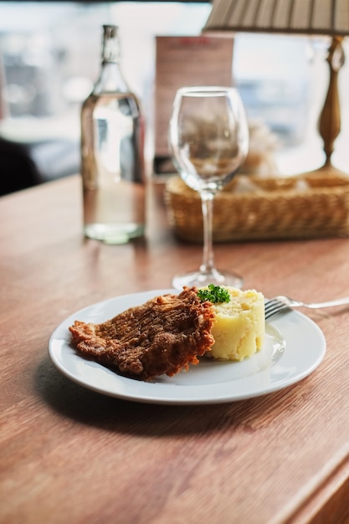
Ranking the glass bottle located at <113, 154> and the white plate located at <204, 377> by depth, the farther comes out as the glass bottle.
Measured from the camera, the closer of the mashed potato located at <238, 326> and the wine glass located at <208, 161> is the mashed potato.
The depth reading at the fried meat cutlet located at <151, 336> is 96 centimeters.
